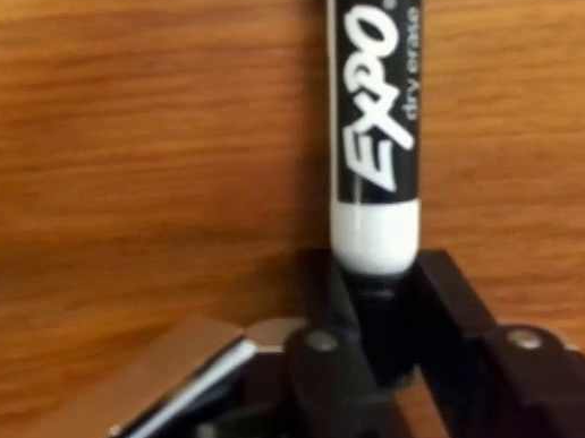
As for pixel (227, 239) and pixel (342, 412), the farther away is pixel (227, 239).
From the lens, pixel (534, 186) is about 0.187m away.
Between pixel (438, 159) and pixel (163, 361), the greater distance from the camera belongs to pixel (438, 159).
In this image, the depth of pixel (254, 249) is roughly 0.180m.
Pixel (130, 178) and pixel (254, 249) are 0.031m apart.
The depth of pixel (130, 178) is 0.172m.
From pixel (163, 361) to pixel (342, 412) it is 0.032m.
